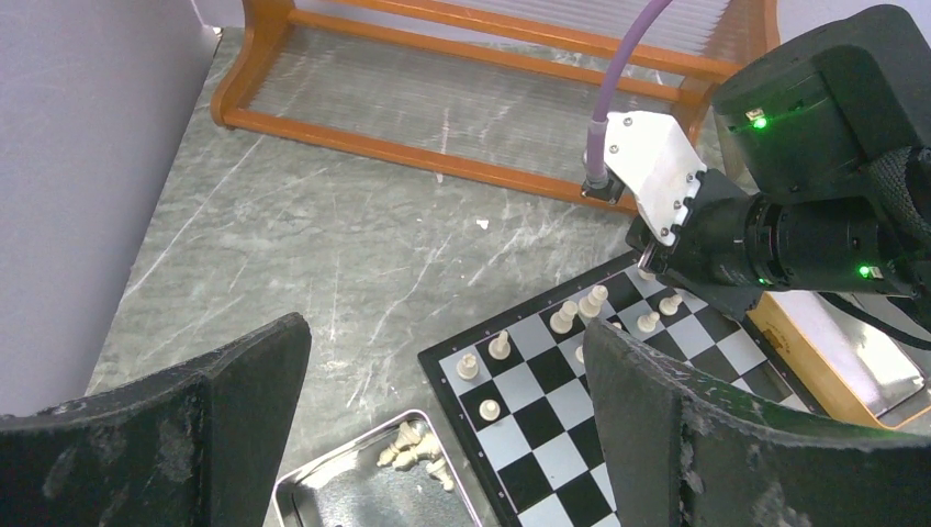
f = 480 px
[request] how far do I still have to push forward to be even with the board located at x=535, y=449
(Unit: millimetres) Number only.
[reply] 41
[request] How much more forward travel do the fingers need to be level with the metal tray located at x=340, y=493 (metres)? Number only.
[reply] 0.010
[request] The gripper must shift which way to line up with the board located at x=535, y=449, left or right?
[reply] right
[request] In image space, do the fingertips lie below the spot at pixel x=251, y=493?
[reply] no
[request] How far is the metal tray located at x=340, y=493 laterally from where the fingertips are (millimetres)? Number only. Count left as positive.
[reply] +87
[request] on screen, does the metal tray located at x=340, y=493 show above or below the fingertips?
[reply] below
